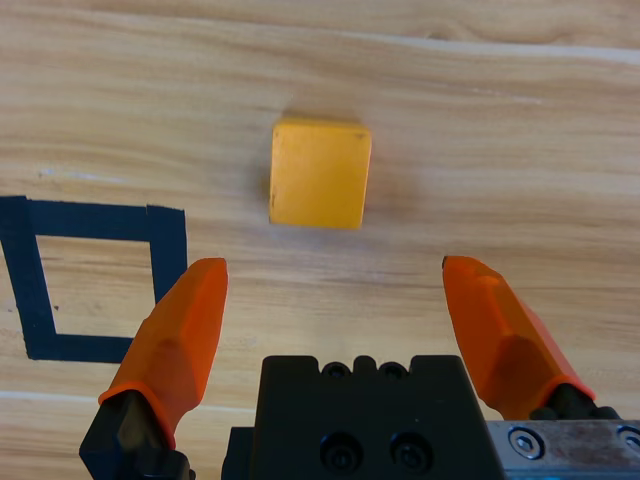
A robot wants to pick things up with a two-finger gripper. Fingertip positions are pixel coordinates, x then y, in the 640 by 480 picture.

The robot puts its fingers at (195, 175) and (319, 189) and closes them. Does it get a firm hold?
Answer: No

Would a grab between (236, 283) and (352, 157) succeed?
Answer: No

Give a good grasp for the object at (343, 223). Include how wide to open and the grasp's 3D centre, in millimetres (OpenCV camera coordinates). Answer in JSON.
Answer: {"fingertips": [[255, 163], [385, 170]], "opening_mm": 61, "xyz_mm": [0, -38, 183]}

